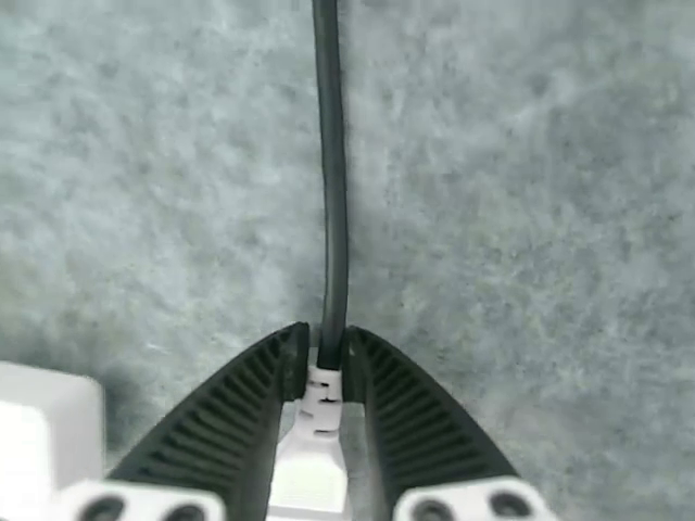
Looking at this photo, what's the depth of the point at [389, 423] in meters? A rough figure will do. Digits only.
0.09

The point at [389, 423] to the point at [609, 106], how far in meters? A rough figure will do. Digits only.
0.09

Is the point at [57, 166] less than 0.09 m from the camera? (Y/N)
N.

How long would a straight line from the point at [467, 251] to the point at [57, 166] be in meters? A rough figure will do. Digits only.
0.10

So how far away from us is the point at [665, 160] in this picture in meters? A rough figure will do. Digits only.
0.11

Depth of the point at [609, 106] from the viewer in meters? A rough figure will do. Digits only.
0.11

